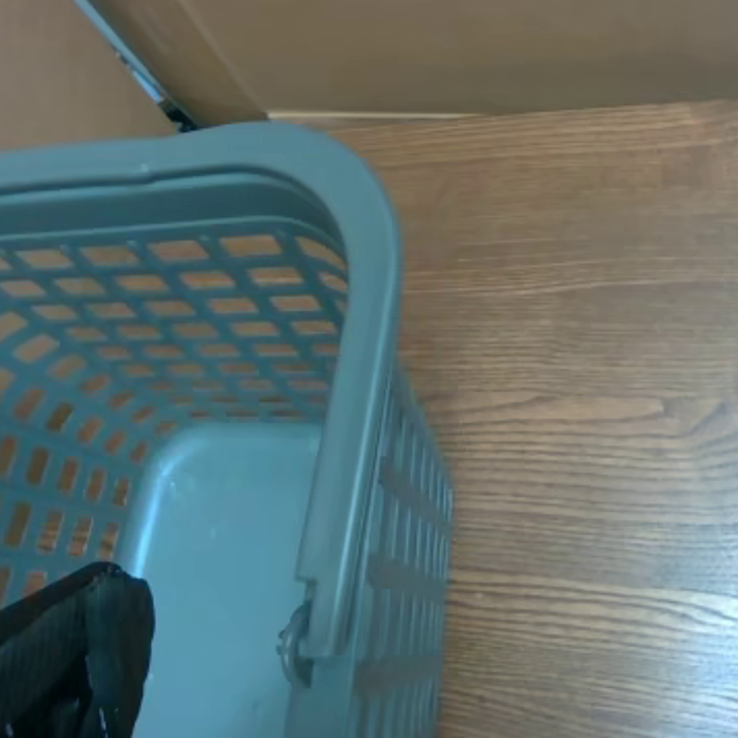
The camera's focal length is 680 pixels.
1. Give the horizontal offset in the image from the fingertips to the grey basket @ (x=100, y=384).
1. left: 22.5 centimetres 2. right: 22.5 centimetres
1
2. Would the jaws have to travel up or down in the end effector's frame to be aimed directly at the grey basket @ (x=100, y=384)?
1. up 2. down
2
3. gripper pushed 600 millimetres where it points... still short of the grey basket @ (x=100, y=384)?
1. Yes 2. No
2
